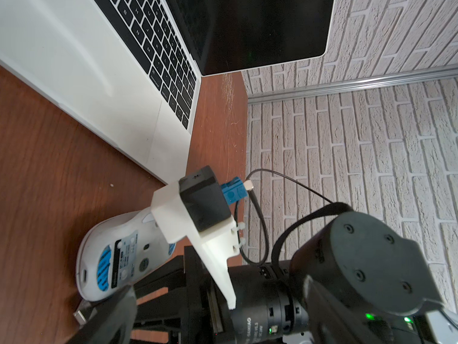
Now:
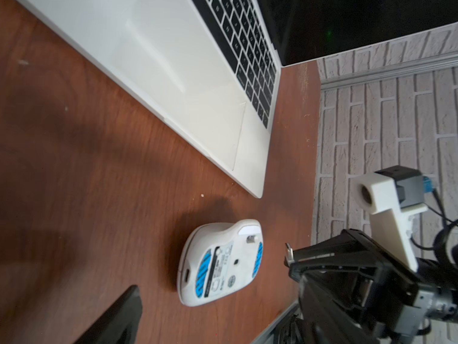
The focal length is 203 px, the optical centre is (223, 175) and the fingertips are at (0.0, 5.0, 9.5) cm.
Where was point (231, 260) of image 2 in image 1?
[139, 246]
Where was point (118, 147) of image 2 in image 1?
[0, 126]
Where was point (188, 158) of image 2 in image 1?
[93, 147]
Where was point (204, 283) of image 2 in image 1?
[108, 276]
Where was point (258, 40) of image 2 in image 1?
[175, 48]
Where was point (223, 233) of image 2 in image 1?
[124, 226]
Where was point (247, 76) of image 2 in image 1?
[162, 78]
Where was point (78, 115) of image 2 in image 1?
out of view
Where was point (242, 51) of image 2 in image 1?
[156, 55]
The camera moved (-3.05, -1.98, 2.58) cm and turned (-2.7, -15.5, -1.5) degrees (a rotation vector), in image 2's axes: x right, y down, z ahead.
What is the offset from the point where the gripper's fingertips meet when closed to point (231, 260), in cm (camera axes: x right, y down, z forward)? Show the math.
In image 1: (139, 246)
Lens distortion: small
Without the rotation = (139, 246) rotated by (2.7, 15.5, 1.5) degrees = (197, 230)
Disparity in x = 197 - 231 = -34 px
Pixels from centre = 197 - 223 = -26 px
Depth = (focal length × move right - pixels from centre × move ahead) / disparity = (203 × (-3.05) - (-26) × 2.58) / (-34) = (-619.15 - (-67.08)) / (-34) = -552.07 / (-34) = 16.2 cm
Right of the camera ≈ 0.6 cm
Down from the camera ≈ 6.3 cm
From the fingertips = (right, down, depth) - fingertips = (0.6, 6.3, 16.2) - (0.0, 5.0, 9.5) = (0.6, 1.3, 6.7) cm
Between the fingers? no
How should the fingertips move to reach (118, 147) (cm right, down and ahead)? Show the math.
In image 1: (0, 126)
Lens distortion: small
Without the rotation = (0, 126) rotated by (2.7, 15.5, 1.5) degrees = (95, 123)
Disparity in y = 123 - 147 = -24 px
Pixels from centre = 123 - 175 = -52 px
Depth = (focal length × move down - pixels from centre × move ahead) / disparity = (203 × (-1.98) - (-52) × 2.58) / (-24) = (-401.94 - (-134.16)) / (-24) = -267.78 / (-24) = 11.2 cm
Right of the camera = (x - centre x) × depth / focal length = (118 - 223) × 11.2 / 203 = -5.8 cm
Down from the camera = (y - centre y) × depth / focal length = (147 - 175) × 11.2 / 203 = -1.5 cm
From the fingertips = (right, down, depth) - fingertips = (-5.8, -1.5, 11.2) - (0.0, 5.0, 9.5) = (-5.8, -6.5, 1.7) cm
Between the fingers? no
